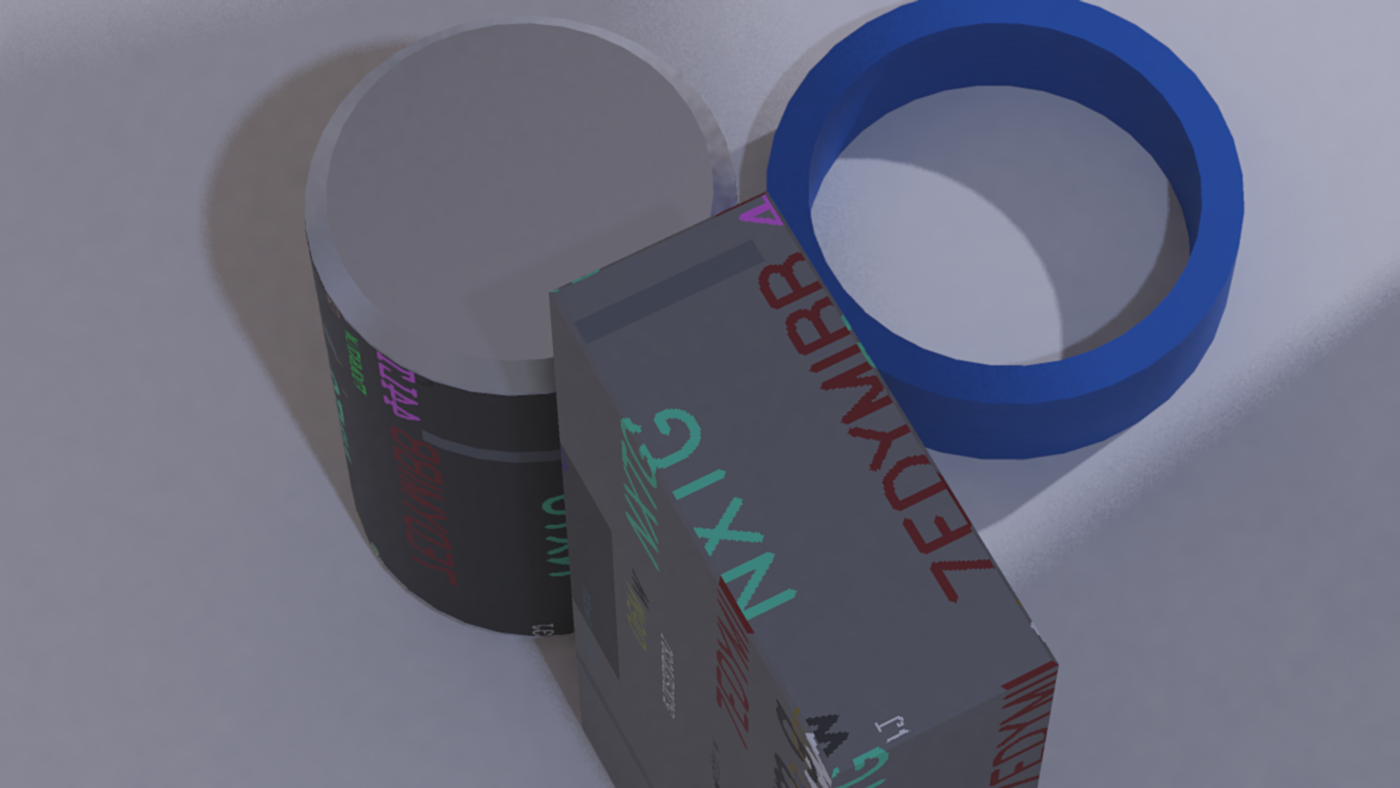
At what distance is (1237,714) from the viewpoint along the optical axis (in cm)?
80.9

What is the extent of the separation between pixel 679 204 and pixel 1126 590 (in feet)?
0.460

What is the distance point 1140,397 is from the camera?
0.826 m

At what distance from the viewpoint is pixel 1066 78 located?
0.863 meters

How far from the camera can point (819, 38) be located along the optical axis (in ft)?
2.875

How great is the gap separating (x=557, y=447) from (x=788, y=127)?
0.123 m

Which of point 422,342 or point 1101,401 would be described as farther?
point 1101,401

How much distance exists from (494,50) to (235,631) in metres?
0.137

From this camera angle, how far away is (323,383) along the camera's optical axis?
2.760 ft

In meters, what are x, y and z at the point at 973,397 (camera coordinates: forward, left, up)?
(0.812, -0.051, -0.001)

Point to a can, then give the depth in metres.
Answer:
[466,274], 0.727 metres

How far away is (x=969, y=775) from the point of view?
64.7cm

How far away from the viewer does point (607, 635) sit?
0.738 metres

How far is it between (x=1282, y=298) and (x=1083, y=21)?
67mm

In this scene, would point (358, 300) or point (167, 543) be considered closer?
point (358, 300)

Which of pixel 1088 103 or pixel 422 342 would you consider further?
pixel 1088 103

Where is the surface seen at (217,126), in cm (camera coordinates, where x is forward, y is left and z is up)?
(86.8, 9.7, 5.4)

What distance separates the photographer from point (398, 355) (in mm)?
724
